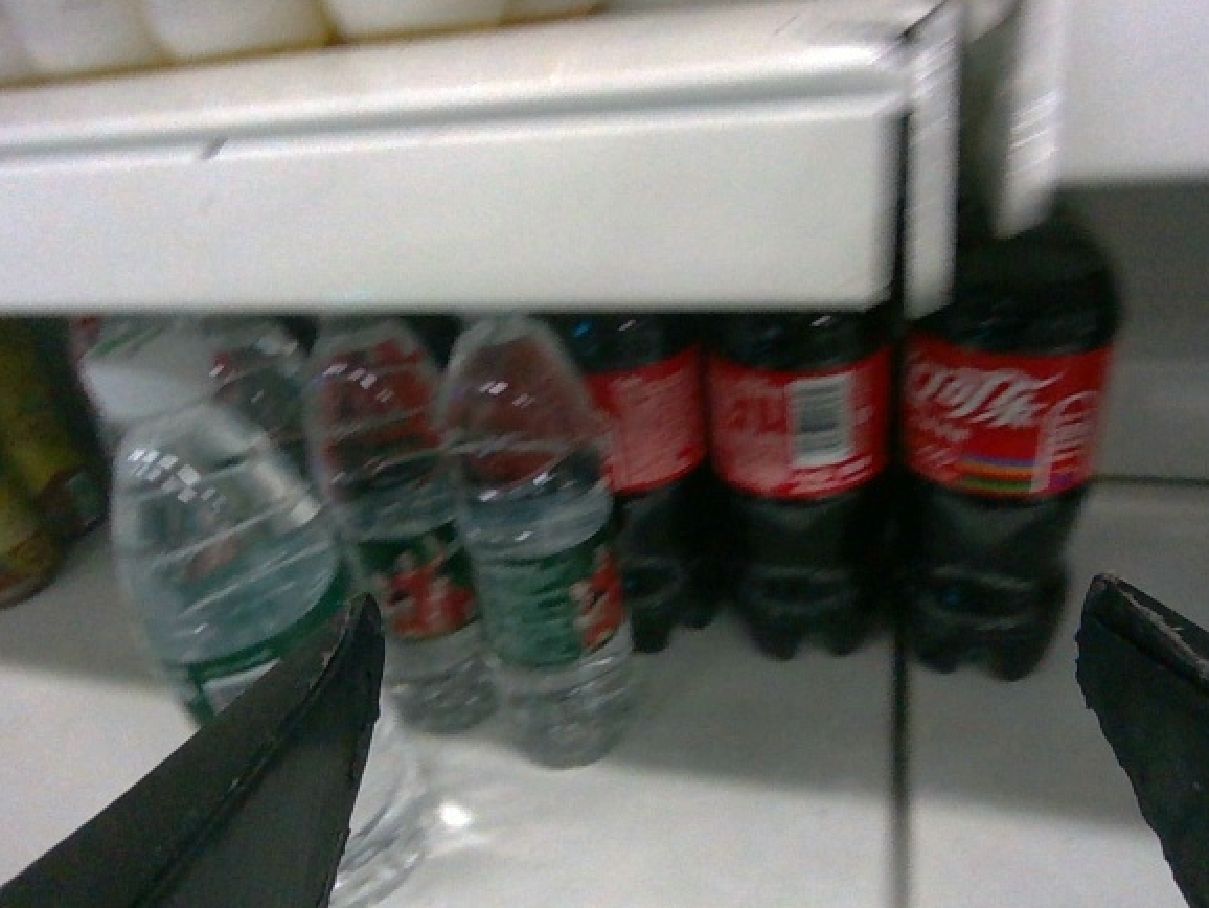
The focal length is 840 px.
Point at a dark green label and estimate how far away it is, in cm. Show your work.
Pixel: (553, 609)
Endpoints: (486, 624), (621, 586)
Apparent size = sqrt((621 - 486)^2 + (624 - 586)^2) = 140 px
Real size ≈ 5.5 cm
Distance from the camera = focal length * real size / apparent size = 840 * 5.5 / 140 = 33.0 cm
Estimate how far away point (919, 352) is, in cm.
32.2
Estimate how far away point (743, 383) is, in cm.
33.3
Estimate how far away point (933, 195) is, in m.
0.12
